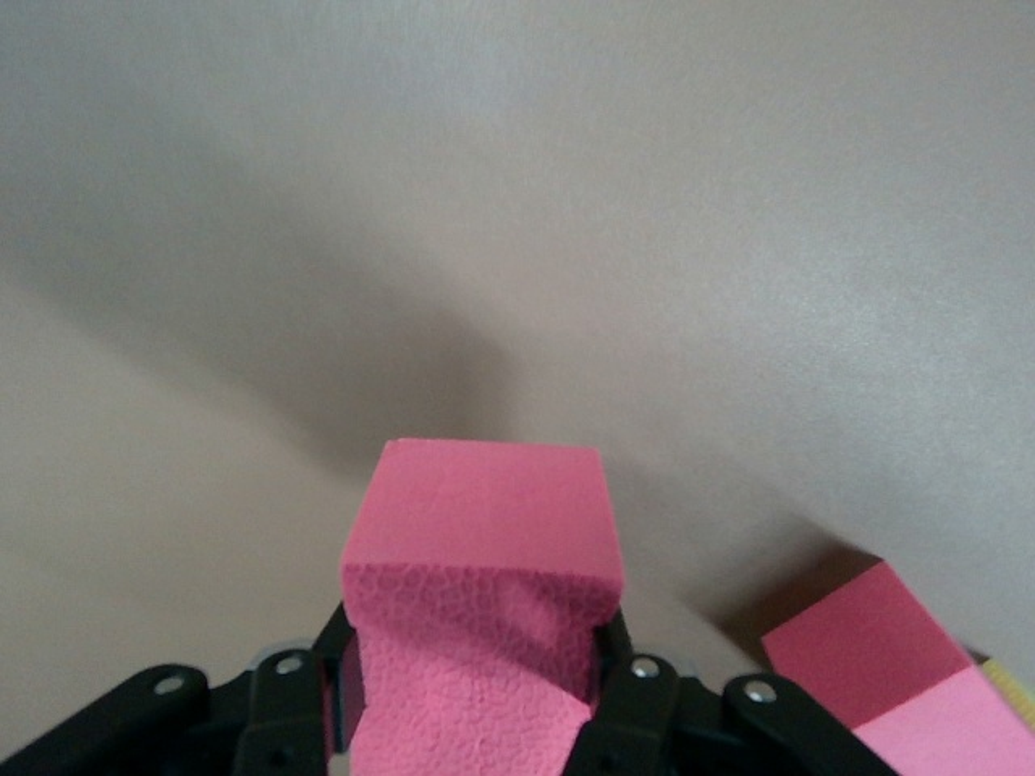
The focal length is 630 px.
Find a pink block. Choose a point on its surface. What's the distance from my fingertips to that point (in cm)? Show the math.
Where the fingertips would meet: at (483, 631), depth: about 16.4 cm
Pink block: at (482, 558), depth: about 12.4 cm
Forward = object depth - fingertip depth = 12.4 - 16.4 = -4.0 cm
Right of the fingertips: about 0.2 cm
Down from the fingertips: about -3.0 cm
Total distance = sqrt(forward^2 + right^2 + down^2) = sqrt((-4.0)^2 + 0.2^2 + (-3.0)^2) = 5.0 cm
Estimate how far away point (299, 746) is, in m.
0.086
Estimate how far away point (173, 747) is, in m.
0.101
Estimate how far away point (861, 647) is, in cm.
22.0
